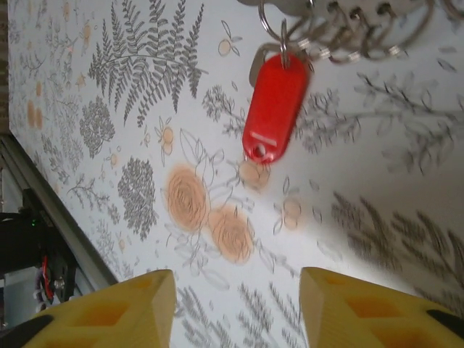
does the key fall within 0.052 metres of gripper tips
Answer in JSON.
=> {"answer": false}
